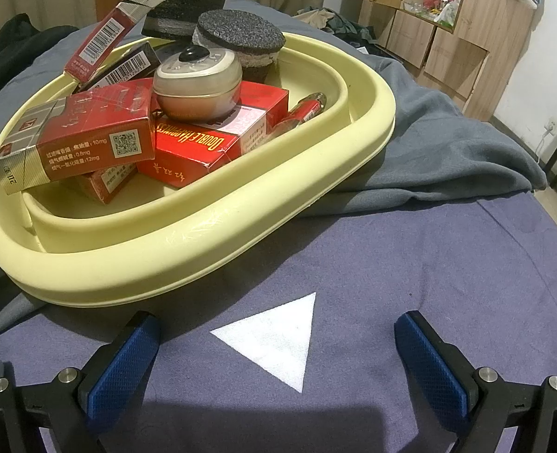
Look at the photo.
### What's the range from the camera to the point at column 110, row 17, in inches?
Around 5.3 inches.

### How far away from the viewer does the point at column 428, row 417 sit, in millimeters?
About 83 millimeters.

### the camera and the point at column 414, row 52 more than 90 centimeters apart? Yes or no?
Yes

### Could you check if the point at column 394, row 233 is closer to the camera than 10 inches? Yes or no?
Yes

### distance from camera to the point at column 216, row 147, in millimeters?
Depth: 129 millimeters.

